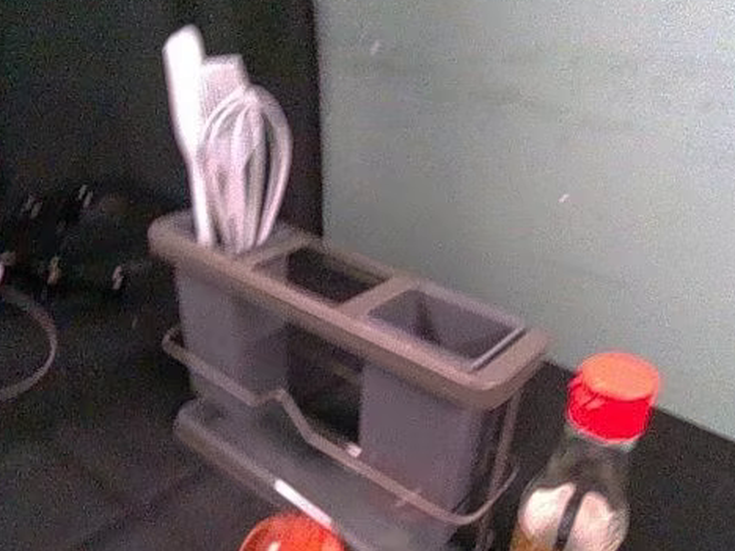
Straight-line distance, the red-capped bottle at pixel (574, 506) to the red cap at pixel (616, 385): 6.1cm.
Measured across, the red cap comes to 3.1cm.
